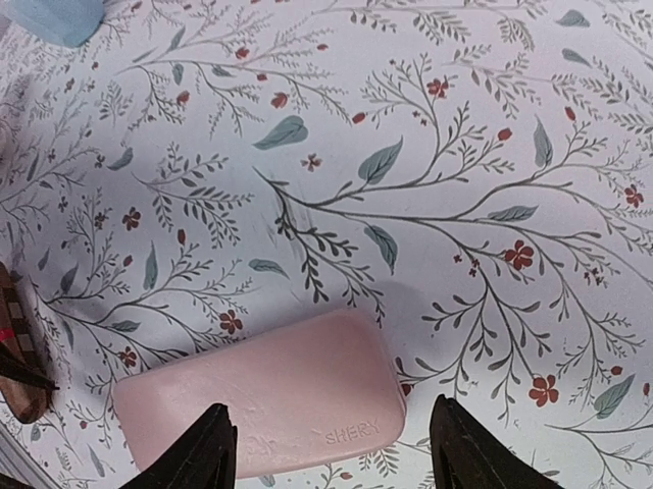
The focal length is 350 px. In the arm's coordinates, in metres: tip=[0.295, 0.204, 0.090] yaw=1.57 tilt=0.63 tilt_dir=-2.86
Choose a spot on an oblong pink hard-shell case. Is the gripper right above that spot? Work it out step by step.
Oblong pink hard-shell case: pixel (309, 389)
Spot straight below the gripper: (355, 381)
Offset right in the image ≈ -0.021 m
Offset up in the image ≈ -0.004 m
Image right, in the arm's axes = (cos(yaw), sin(yaw)) = (cos(1.57), sin(1.57)) = (0.001, 1.000)
Image up, in the arm's axes = (-sin(yaw), cos(yaw)) = (-1.000, 0.001)
Move = offset right × image right + offset up × image up = -0.021 × (0.001, 1.000) + (-0.004) × (-1.000, 0.001) = (0.004, -0.021) m
Goal = tip + move = (0.295, 0.204) + (0.004, -0.021) = (0.299, 0.183) m
Distance to move = √(0.004² + (-0.021)²) = 0.021 m
Lined up (within 0.02 m)? 0.021 ≥ 0.02, so no
